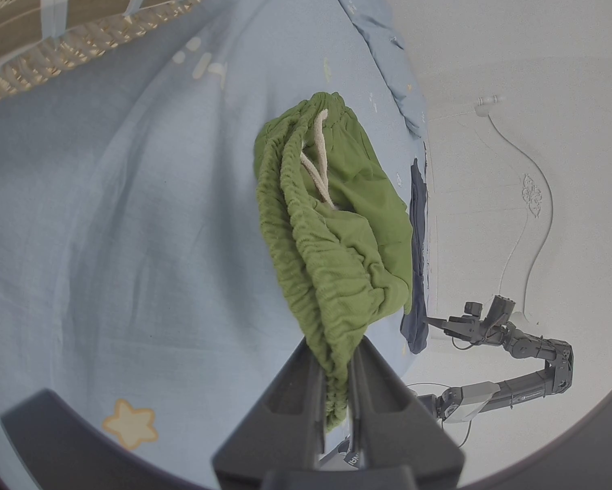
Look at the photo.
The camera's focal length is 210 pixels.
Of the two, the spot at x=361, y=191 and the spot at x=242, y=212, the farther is the spot at x=361, y=191.
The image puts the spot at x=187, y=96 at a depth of 114 mm.
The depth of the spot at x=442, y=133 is 994 mm.
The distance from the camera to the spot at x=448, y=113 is 982 mm.
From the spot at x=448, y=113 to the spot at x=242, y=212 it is 1489 mm.
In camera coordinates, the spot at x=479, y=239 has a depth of 781 mm.
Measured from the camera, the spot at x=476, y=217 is 805 mm away.
